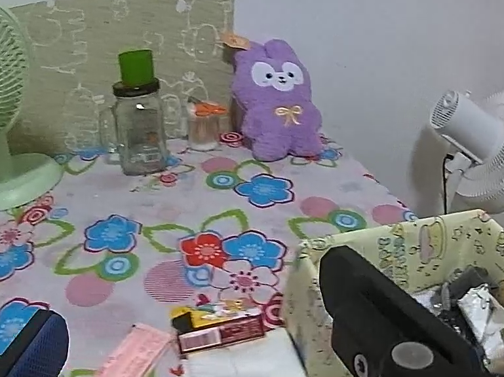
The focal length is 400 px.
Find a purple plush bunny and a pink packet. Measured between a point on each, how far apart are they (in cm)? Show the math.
Purple plush bunny: at (280, 102), depth ≈ 63.2 cm
Pink packet: at (127, 364), depth ≈ 30.5 cm
Gap in the image plane ≈ 33.3 cm
Depth gap = 63.2 − 30.5 = 32.7 cm
Distance = √(gap in the image plane² + depth gap²) = √(33.3² + 32.7²) = 46.7 cm
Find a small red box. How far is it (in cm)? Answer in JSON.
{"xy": [221, 326], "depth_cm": 30.5}
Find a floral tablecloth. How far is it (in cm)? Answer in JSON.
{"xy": [111, 224], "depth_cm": 49.8}
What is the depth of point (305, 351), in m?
0.285
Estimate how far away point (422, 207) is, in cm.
100.8
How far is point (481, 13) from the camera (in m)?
0.763
